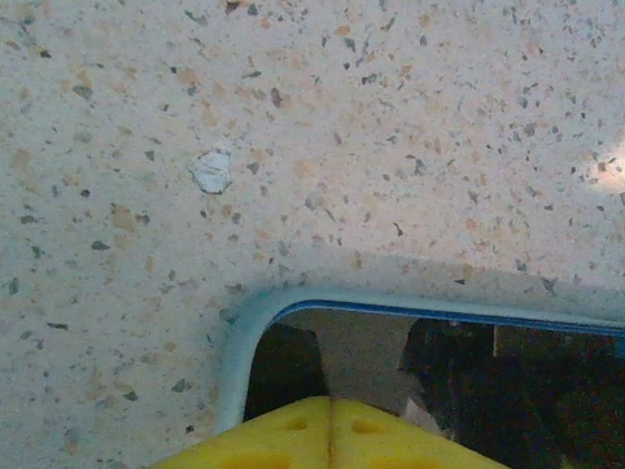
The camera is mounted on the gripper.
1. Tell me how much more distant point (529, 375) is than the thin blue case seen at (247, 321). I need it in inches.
Roughly 1.0 inches.
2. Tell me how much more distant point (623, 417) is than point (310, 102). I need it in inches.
Roughly 1.2 inches.
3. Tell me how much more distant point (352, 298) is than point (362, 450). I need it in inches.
Roughly 1.3 inches.
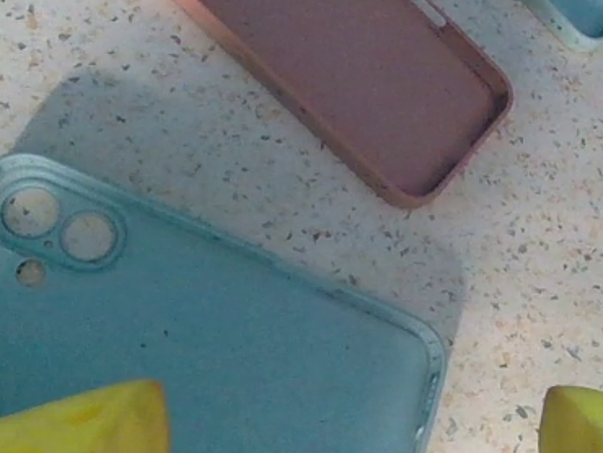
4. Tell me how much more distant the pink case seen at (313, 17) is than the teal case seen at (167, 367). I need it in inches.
Roughly 1.8 inches.
